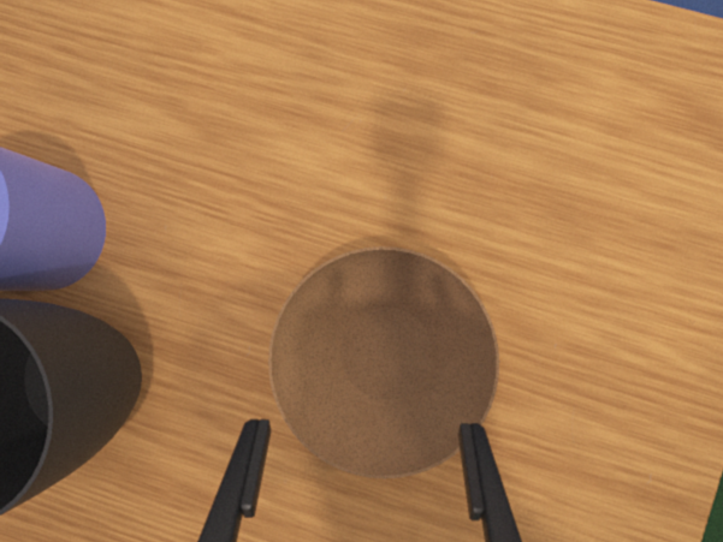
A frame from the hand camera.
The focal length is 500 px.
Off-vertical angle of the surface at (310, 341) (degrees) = 47
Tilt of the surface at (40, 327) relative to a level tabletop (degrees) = 89
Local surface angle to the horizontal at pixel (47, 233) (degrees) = 89
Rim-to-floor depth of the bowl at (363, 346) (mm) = 34
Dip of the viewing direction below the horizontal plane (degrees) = 83
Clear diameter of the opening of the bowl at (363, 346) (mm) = 108
